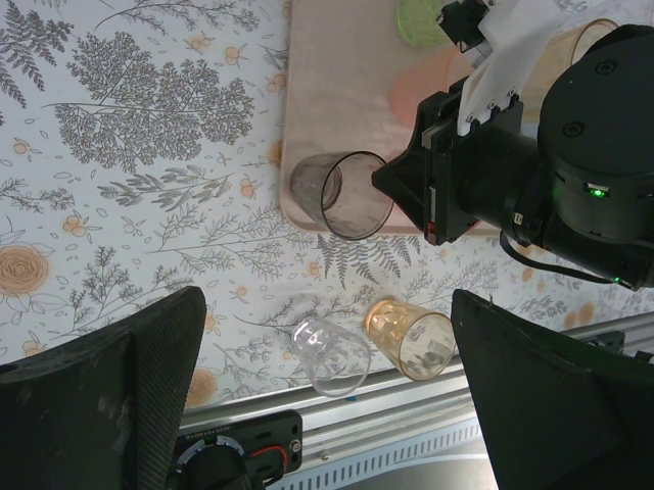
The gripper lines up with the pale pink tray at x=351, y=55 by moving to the right.
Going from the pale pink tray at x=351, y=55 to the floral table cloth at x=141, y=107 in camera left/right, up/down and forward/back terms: 7 in to the left, 3 in down and 3 in back.
